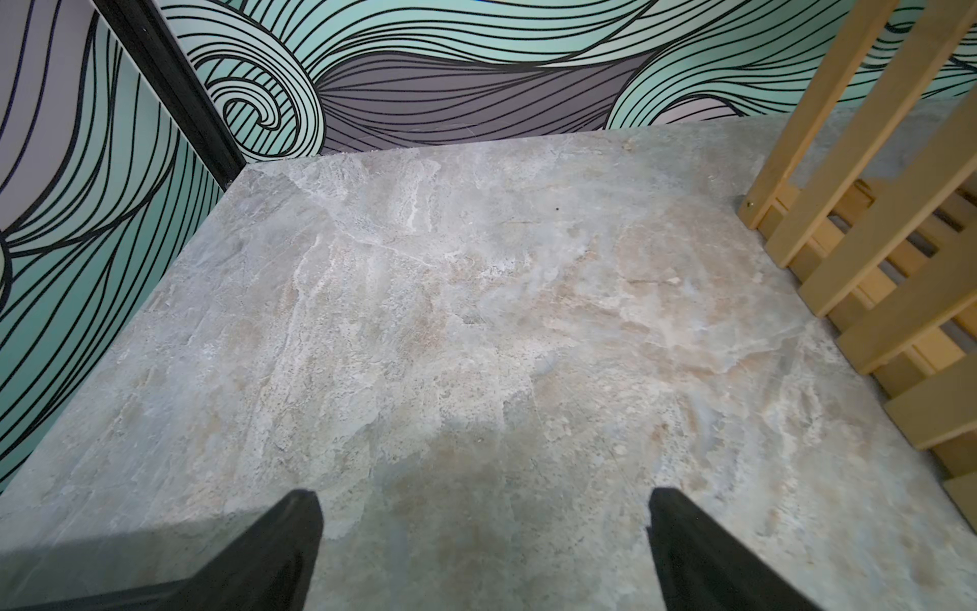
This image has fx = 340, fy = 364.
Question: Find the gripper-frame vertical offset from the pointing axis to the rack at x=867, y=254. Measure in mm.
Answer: 33 mm up.

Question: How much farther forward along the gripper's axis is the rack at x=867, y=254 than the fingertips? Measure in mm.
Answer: 105 mm.

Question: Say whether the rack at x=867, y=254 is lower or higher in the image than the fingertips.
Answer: Higher.

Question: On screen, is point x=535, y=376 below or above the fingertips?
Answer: Above.

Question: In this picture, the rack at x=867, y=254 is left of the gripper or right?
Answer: Right.

